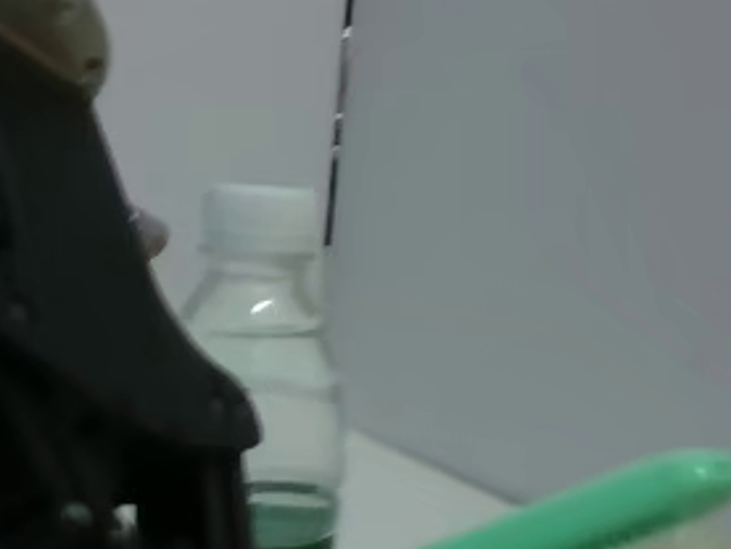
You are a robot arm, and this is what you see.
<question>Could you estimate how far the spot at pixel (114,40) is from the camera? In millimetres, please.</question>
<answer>About 896 mm</answer>
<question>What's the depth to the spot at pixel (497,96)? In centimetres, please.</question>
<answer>About 83.6 cm</answer>
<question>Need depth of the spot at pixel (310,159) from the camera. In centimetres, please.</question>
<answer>About 96.3 cm</answer>
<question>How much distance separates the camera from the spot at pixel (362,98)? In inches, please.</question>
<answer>About 37.2 in</answer>
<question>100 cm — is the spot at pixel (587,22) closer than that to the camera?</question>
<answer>Yes</answer>
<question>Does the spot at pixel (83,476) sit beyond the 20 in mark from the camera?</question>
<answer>No</answer>
